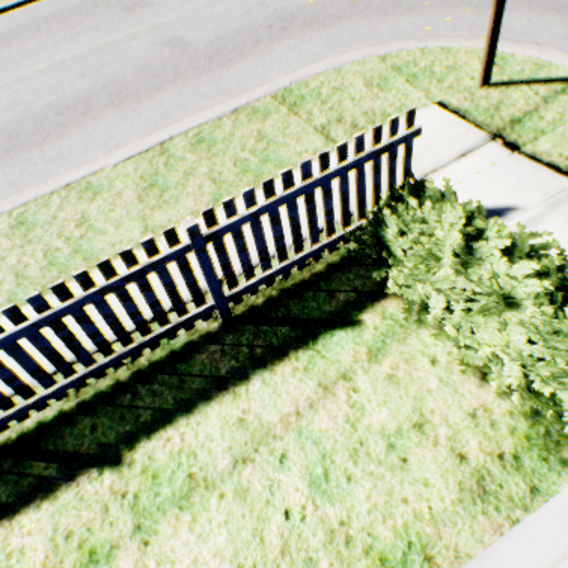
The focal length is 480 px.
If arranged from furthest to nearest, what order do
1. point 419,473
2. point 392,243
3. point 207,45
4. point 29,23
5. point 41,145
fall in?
point 29,23, point 207,45, point 41,145, point 392,243, point 419,473

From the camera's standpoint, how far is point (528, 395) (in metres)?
3.78

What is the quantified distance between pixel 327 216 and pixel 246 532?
3005 millimetres

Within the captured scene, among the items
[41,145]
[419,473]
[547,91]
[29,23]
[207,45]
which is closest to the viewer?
[419,473]

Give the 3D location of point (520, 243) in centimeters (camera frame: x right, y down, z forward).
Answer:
(196, -32, 407)

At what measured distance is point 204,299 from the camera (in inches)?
185

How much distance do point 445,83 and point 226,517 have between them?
648 centimetres

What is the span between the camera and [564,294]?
12.4ft

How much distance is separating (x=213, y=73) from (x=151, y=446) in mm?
6892

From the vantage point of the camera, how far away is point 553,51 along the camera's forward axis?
7.50 m

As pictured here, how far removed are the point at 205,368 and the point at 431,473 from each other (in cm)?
223

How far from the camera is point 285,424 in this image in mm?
4078

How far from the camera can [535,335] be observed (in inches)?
147

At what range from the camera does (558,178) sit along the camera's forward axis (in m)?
5.52

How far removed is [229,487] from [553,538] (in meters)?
2.38

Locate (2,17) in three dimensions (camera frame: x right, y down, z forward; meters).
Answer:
(-7.04, -6.58, 12.61)

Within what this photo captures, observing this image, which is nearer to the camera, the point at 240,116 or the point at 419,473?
the point at 419,473

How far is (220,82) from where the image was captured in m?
8.52

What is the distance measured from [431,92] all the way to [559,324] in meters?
4.58

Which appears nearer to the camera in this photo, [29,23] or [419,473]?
[419,473]

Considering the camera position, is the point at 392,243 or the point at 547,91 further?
the point at 547,91

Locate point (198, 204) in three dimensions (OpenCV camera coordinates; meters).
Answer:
(-1.08, -0.97, 6.16)

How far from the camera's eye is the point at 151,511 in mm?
3725
